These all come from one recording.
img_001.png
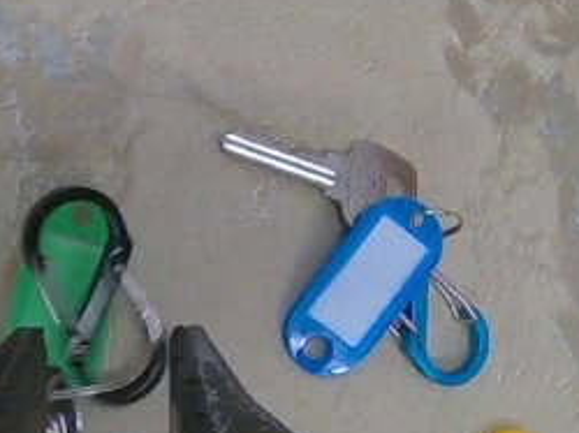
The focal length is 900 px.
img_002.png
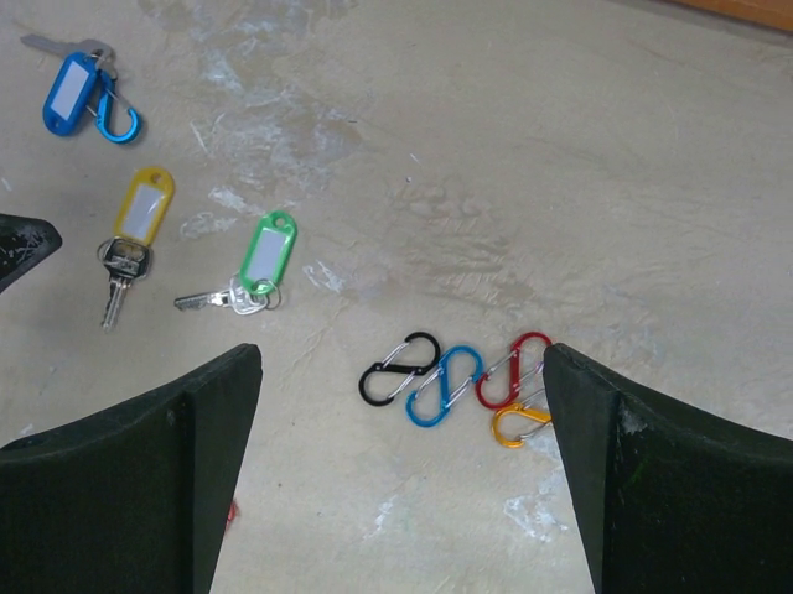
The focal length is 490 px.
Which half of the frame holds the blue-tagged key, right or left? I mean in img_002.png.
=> Left.
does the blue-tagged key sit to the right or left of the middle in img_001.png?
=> Right.
